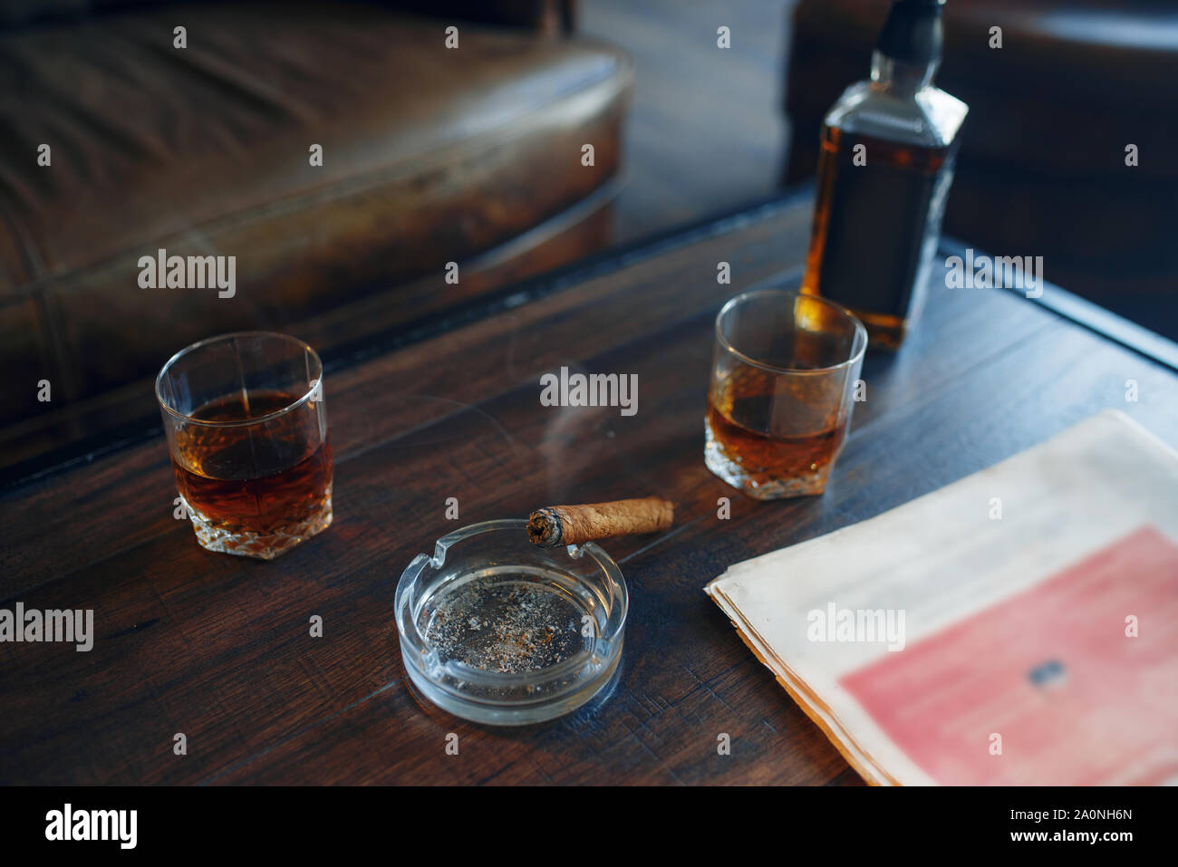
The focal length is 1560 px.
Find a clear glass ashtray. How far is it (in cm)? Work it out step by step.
Pixel: (509, 624)
Endpoints: (399, 620), (624, 627)
Apparent size = √((624 − 399)² + (627 − 620)²) = 225 px
True size ≈ 10.3 cm
Depth = focal length × true size / apparent size = 1560 × 10.3 / 225 = 71.4 cm
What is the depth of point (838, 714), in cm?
67.4
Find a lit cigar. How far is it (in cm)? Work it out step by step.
Pixel: (599, 521)
Endpoints: (528, 529), (674, 511)
Apparent size = √((674 − 528)² + (529 − 511)²) = 147 px
True size ≈ 7.0 cm
Depth = focal length × true size / apparent size = 1560 × 7.0 / 147 = 74.3 cm
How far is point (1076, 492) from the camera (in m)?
0.788
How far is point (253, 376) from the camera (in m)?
0.776
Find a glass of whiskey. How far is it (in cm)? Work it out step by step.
Pixel: (247, 442)
Endpoints: (228, 336), (269, 557)
Apparent size = √((269 − 228)² + (557 − 336)²) = 225 px
True size ≈ 10.7 cm
Depth = focal length × true size / apparent size = 1560 × 10.7 / 225 = 74.2 cm
